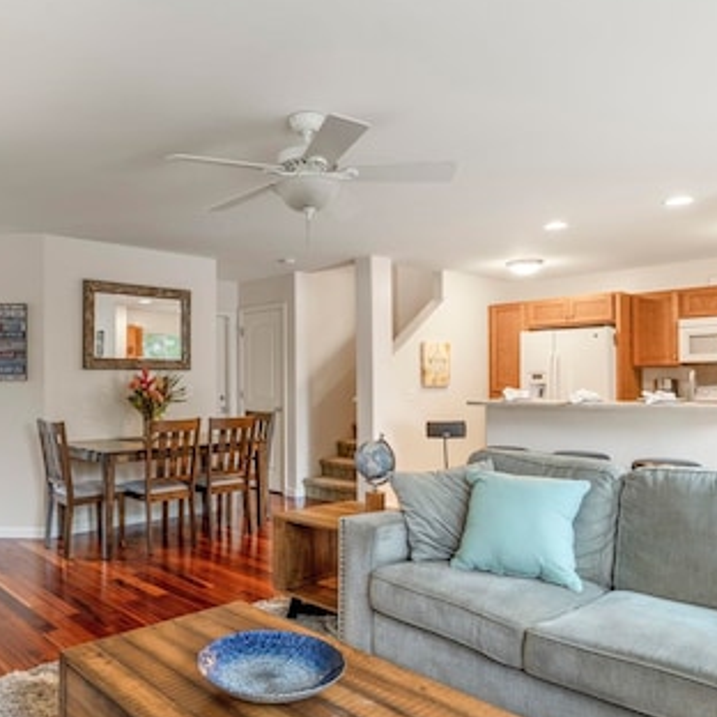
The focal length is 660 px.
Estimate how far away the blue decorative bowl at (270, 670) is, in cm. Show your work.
Opposite edges: (196, 664), (344, 664)
Actual size ≈ 40.1 cm
Size in the image = 344 - 196 = 148 px
Distance = focal length · actual size / size in the image = 660 · 40.1 / 148 = 178.8 cm
